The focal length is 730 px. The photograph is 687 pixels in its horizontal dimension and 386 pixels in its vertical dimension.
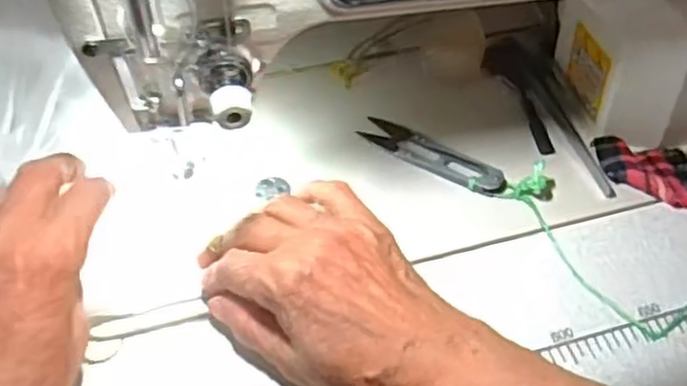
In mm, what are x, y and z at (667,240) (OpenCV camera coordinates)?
(183, 26, 407)

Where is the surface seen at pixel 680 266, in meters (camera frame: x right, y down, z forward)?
(0.185, 0.039, 0.395)

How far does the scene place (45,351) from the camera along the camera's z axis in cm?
31.2

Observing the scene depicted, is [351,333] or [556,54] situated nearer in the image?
[351,333]

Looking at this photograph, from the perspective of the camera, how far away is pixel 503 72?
499 mm

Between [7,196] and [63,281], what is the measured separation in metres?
0.051

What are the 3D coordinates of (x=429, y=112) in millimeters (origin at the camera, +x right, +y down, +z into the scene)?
(60, -56, 493)

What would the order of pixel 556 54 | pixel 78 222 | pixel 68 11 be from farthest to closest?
pixel 556 54
pixel 78 222
pixel 68 11

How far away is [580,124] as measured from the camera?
1.529 ft

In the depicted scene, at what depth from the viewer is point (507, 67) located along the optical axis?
19.63 inches

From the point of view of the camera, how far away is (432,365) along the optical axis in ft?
1.066

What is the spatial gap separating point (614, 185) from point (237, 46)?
239 mm

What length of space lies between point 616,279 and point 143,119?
262mm

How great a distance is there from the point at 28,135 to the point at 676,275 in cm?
33.9

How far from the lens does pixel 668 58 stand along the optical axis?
39.4 cm

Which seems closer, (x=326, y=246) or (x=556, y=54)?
(x=326, y=246)

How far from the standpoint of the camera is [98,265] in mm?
405

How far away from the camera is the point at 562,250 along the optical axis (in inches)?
16.02

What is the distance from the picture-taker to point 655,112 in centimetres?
42.7

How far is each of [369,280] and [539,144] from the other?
0.168 metres

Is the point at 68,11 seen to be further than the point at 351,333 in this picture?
No

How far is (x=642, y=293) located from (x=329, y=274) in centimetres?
17.1

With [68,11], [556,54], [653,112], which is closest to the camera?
[68,11]
